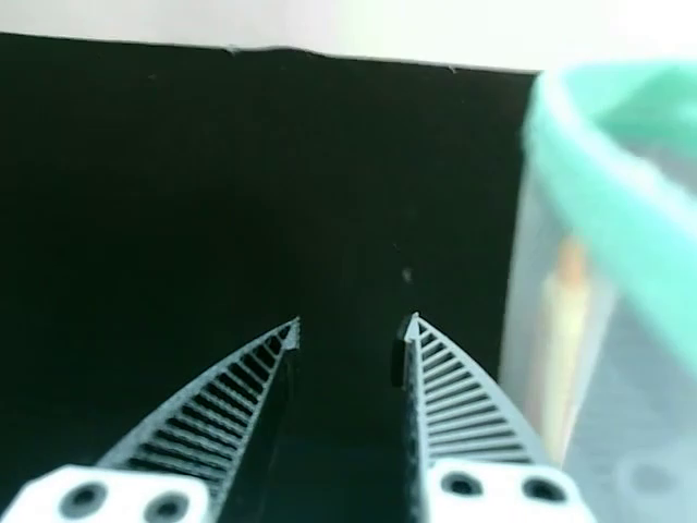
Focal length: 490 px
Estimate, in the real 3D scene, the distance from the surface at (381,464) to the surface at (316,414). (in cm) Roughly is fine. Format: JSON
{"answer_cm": 4}
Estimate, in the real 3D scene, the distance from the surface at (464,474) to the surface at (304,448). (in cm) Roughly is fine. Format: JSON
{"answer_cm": 18}
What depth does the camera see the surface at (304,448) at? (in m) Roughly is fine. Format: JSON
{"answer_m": 0.24}
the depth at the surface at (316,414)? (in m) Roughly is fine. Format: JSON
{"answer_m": 0.25}
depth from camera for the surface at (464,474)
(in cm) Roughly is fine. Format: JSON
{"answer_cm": 8}
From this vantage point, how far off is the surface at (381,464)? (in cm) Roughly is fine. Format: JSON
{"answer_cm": 24}
